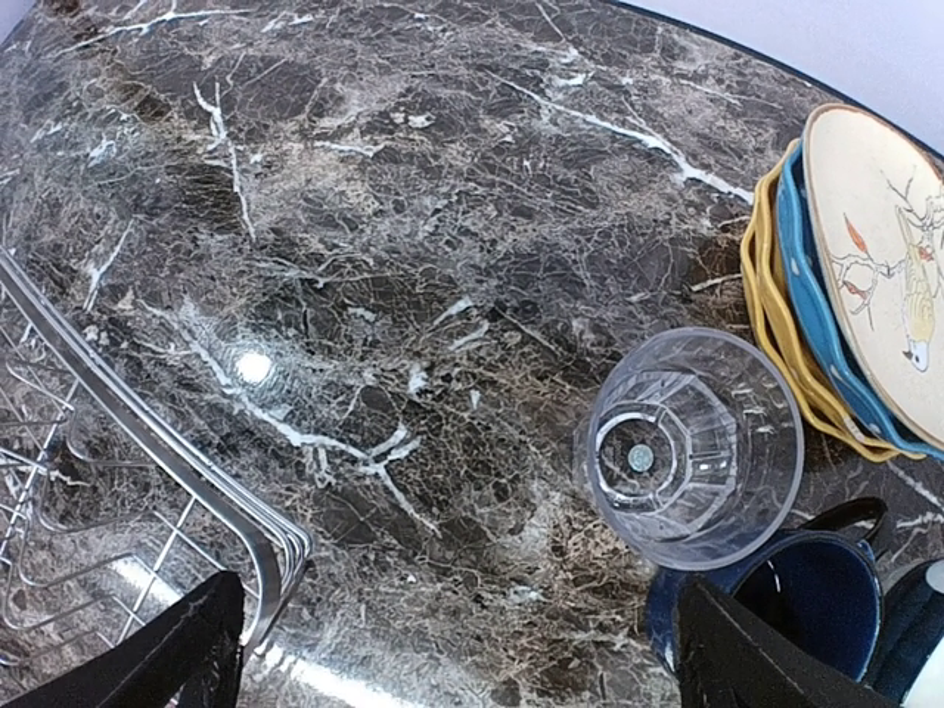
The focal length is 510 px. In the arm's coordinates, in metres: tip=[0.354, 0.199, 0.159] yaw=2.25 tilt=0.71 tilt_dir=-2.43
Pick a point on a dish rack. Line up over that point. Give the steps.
Dish rack: at (120, 515)
Spot straight below the gripper: (470, 539)
Gap right in the image ~ -0.207 m
Gap up in the image ~ -0.002 m
Image right, in the arm's axes = (cos(yaw), sin(yaw)) = (cos(2.25), sin(2.25)) = (-0.628, 0.778)
Image up, in the arm's axes = (-sin(yaw), cos(yaw)) = (-0.778, -0.628)
Move = gap right * image right + gap up * image up = -0.207 * (-0.628, 0.778) + (-0.002) * (-0.778, -0.628) = (0.132, -0.160) m
New position = tip + move = (0.354, 0.199) + (0.132, -0.160) = (0.486, 0.039) m
Distance to move = sqrt(0.132**2 + (-0.160)**2) = 0.207 m
Already lined up (within 0.02 m)? 0.207 >= 0.02, so no
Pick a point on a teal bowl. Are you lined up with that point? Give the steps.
Teal bowl: at (794, 229)
Spot straight below the gripper: (470, 539)
Gap right in the image ~ 0.144 m
Gap up in the image ~ 0.124 m
Image right, in the arm's axes = (cos(yaw), sin(yaw)) = (cos(2.25), sin(2.25)) = (-0.628, 0.778)
Image up, in the arm's axes = (-sin(yaw), cos(yaw)) = (-0.778, -0.628)
Move = gap right * image right + gap up * image up = 0.144 * (-0.628, 0.778) + 0.124 * (-0.778, -0.628) = (-0.187, 0.034) m
New position = tip + move = (0.354, 0.199) + (-0.187, 0.034) = (0.167, 0.233) m
Distance to move = sqrt((-0.187)**2 + 0.034**2) = 0.190 m
Lined up (within 0.02 m)? 0.190 >= 0.02, so no
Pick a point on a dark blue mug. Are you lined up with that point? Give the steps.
Dark blue mug: at (807, 581)
Spot straight below the gripper: (470, 539)
Gap right in the image ~ 0.149 m
Gap up in the image ~ -0.028 m
Image right, in the arm's axes = (cos(yaw), sin(yaw)) = (cos(2.25), sin(2.25)) = (-0.628, 0.778)
Image up, in the arm's axes = (-sin(yaw), cos(yaw)) = (-0.778, -0.628)
Move = gap right * image right + gap up * image up = 0.149 * (-0.628, 0.778) + (-0.028) * (-0.778, -0.628) = (-0.072, 0.134) m
New position = tip + move = (0.354, 0.199) + (-0.072, 0.134) = (0.282, 0.333) m
Distance to move = sqrt((-0.072)**2 + 0.134**2) = 0.152 m
Lined up (within 0.02 m)? 0.152 >= 0.02, so no
